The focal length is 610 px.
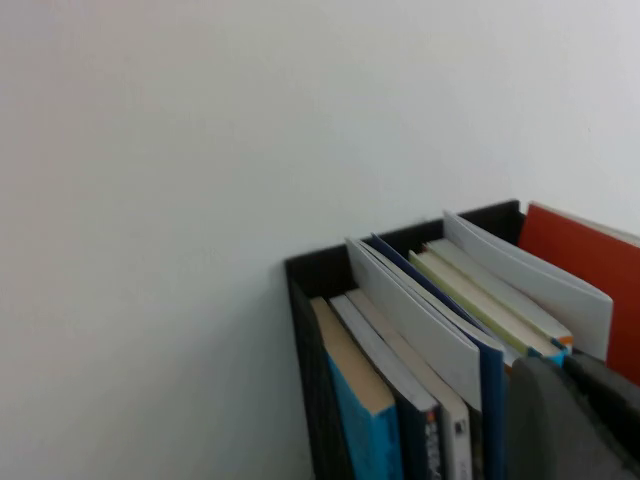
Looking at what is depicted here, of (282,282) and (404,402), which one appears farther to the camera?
(282,282)

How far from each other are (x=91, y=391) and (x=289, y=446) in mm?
216

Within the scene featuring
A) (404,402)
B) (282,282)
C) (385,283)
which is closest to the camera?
(404,402)

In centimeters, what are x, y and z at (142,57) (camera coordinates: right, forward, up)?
(-13.4, 45.5, 14.1)

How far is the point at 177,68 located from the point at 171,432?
0.341 metres

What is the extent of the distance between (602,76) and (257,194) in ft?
1.201

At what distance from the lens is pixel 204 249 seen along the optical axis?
0.530 meters

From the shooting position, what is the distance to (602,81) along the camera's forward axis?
2.009ft

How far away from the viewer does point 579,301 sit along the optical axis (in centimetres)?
42.7

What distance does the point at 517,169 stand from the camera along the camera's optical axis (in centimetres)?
61.8

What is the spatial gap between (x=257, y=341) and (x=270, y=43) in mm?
273

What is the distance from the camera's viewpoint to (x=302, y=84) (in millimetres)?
505

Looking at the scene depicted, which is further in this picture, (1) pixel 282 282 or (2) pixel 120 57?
(1) pixel 282 282

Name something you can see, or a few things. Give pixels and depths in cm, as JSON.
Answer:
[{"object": "book holder", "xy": [304, 331], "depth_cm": 54.3}]

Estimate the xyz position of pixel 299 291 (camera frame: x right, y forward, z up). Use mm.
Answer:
(-20, 533, -40)

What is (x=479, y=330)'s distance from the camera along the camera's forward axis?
1.283ft

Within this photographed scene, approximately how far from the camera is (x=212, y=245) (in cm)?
53.1

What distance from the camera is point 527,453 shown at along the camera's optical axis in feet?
0.328
